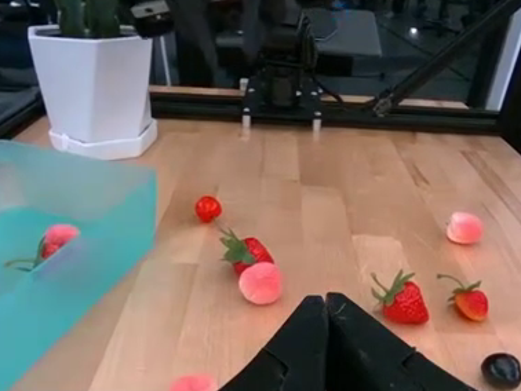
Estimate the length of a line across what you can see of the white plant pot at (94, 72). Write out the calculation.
Real size ≈ 12.0 cm
Opposite edges: (42, 94), (148, 87)
Apparent size = √((148 − 42)² + (94 − 87)²) = 106 px
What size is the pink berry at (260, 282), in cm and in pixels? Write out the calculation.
Real size ≈ 3.3 cm
Opposite edges: (260, 262), (260, 304)
Apparent size = 304 − 262 = 42 px
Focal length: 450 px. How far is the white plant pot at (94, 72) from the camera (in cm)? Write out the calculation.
Distance from the camera = focal length × real size / apparent size = 450 × 12.0 / 106 = 50.9 cm
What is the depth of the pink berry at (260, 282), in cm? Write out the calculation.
Distance from the camera = focal length × real size / apparent size = 450 × 3.3 / 42 = 35.4 cm
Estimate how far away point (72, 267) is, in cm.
29.8
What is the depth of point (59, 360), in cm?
29.4
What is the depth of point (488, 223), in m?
0.479
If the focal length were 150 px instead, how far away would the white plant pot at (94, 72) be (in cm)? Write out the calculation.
Distance from the camera = focal length × real size / apparent size = 150 × 12.0 / 106 = 17.0 cm
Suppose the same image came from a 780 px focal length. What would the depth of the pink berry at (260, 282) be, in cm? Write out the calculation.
Distance from the camera = focal length × real size / apparent size = 780 × 3.3 / 42 = 61.3 cm
